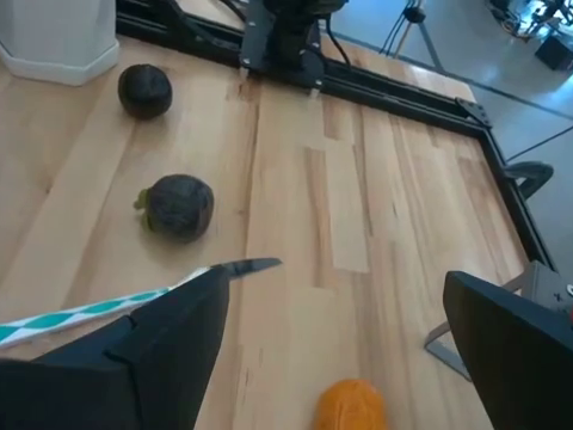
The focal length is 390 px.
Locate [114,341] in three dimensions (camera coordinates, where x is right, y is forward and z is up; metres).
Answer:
(-0.029, 0.066, -0.021)

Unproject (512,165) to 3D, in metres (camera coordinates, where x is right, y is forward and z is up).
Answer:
(0.360, 0.594, 0.079)

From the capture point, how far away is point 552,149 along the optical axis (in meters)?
2.63

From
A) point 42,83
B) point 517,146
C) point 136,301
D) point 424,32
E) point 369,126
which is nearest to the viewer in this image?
point 136,301

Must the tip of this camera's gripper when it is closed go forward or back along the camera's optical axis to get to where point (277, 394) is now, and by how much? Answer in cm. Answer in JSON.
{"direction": "forward", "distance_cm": 20.5}

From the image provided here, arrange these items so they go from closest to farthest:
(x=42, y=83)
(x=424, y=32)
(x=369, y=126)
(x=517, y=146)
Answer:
(x=42, y=83), (x=369, y=126), (x=517, y=146), (x=424, y=32)

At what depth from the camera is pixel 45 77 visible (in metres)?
0.43

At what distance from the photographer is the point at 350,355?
35.2cm

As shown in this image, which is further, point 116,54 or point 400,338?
point 116,54

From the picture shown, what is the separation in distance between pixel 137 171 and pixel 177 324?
1.187 feet

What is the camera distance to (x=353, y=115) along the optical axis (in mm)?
585

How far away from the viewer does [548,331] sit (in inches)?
2.60

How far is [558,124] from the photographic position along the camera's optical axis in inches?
114.33

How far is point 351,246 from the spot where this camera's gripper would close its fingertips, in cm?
32.7

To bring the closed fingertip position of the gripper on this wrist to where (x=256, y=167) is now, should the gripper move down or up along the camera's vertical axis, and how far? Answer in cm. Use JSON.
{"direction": "up", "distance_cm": 7.5}

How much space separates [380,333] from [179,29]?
0.47m

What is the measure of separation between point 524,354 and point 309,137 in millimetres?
467

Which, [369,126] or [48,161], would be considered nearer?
[48,161]

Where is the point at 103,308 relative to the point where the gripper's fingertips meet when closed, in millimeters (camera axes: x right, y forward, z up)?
(-159, 200, -54)

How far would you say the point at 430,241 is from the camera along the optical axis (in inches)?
18.58

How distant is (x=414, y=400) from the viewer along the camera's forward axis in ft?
1.12

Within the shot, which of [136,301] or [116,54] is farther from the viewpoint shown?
[116,54]

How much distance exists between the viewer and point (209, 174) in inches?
16.94

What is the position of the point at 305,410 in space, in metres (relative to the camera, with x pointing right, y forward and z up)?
(0.015, 0.311, -0.158)

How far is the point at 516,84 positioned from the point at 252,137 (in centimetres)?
345.1

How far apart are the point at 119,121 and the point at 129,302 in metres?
0.22

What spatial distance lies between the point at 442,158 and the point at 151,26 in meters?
0.46
